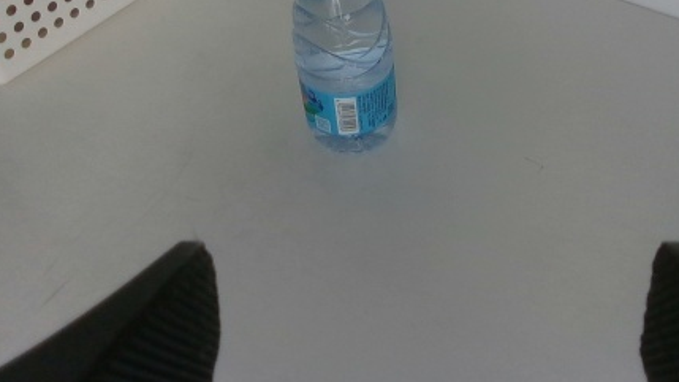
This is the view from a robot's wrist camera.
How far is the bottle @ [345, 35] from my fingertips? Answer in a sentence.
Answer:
The gap from the gripper tips to the bottle @ [345, 35] is around 323 mm.
